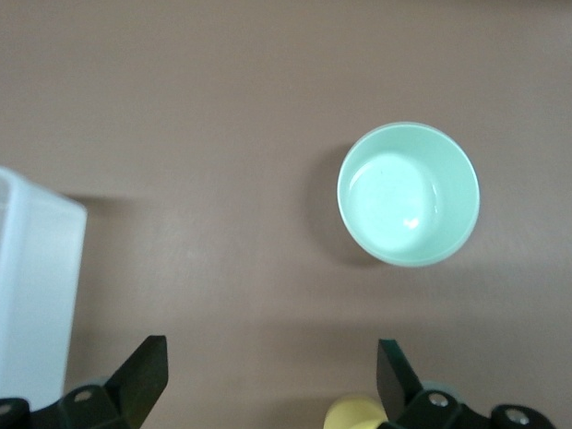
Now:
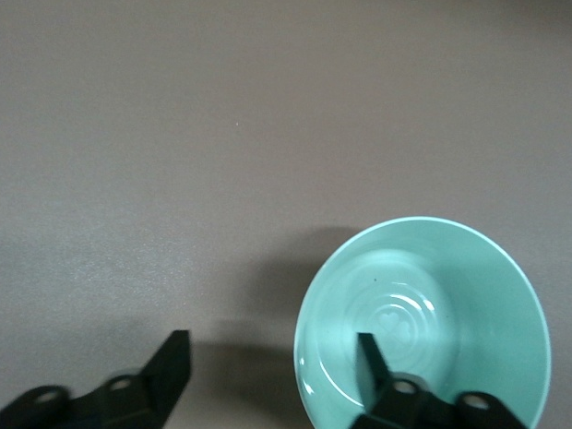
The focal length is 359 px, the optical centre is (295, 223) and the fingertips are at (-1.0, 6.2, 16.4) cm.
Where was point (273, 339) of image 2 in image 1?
[324, 209]
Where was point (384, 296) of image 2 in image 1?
[388, 180]
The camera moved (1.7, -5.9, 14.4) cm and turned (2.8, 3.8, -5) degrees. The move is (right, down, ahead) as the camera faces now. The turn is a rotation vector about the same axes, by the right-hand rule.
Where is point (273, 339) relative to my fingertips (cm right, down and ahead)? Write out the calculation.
Same point in image 1: (324, 209)
Lens distortion: small
Corrected for the turn = (324, 209) rotated by (-2.8, -3.8, 5) degrees = (300, 228)
Parallax in y = 228 - 339 = -111 px
Pixels from centre = 228 - 223 = 5 px
Depth = (focal length * move down - pixels from centre * move ahead) / parallax = (359 * (-5.9) - 5 * 14.4) / (-111) = (-2118.1 - 72) / (-111) = -2190.1 / (-111) = 19.7 cm
Right of the camera = (x - centre x) * depth / focal length = (273 - 295) * 19.7 / 359 = -1.2 cm
Down from the camera = (y - centre y) * depth / focal length = (339 - 223) * 19.7 / 359 = 6.4 cm
Offset = (right, down, depth) - fingertips = (-1.2, 6.4, 19.7) - (-1.0, 6.2, 16.4) = (-0.2, 0.2, 3.3) cm
If I closed now, would that point be between the fingertips? no
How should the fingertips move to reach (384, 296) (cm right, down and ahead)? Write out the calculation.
Same point in image 1: (388, 180)
Lens distortion: small
Corrected for the turn = (388, 180) rotated by (-2.8, -3.8, 5) degrees = (365, 205)
Parallax in y = 205 - 296 = -91 px
Pixels from centre = 205 - 223 = -18 px
Depth = (focal length * move down - pixels from centre * move ahead) / parallax = (359 * (-5.9) - (-18) * 14.4) / (-91) = (-2118.1 - (-259.2)) / (-91) = -1858.9 / (-91) = 20.4 cm
Right of the camera = (x - centre x) * depth / focal length = (384 - 295) * 20.4 / 359 = 5.1 cm
Down from the camera = (y - centre y) * depth / focal length = (296 - 223) * 20.4 / 359 = 4.1 cm
Offset = (right, down, depth) - fingertips = (5.1, 4.1, 20.4) - (-1.0, 6.2, 16.4) = (6.1, -2.1, 4.0) cm
If I closed now, would that point be between the fingertips? no
